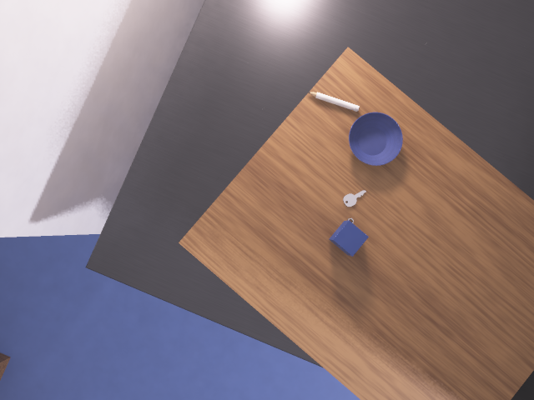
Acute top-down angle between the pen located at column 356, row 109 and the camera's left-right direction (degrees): 19
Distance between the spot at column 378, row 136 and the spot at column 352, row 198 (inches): 4.5
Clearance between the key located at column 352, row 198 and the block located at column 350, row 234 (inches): 0.9
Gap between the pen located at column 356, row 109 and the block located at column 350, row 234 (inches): 7.2
